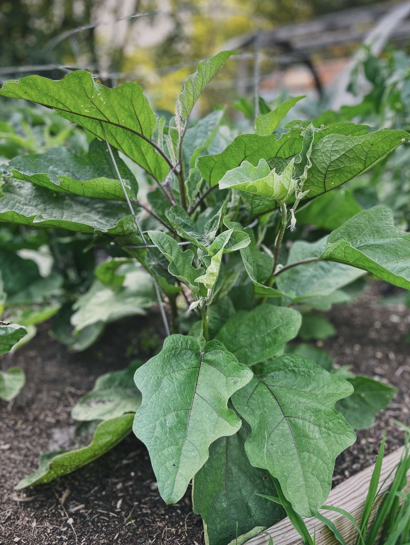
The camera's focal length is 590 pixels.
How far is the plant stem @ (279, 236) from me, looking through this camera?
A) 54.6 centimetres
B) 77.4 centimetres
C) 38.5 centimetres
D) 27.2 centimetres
B) 77.4 centimetres
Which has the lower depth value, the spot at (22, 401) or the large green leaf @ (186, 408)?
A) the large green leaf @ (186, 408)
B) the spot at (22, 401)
A) the large green leaf @ (186, 408)
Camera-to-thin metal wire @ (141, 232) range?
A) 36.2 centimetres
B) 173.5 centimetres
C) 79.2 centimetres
C) 79.2 centimetres
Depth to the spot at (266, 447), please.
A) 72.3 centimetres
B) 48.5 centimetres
A) 72.3 centimetres
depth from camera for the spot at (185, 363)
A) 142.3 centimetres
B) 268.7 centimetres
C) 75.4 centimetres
C) 75.4 centimetres
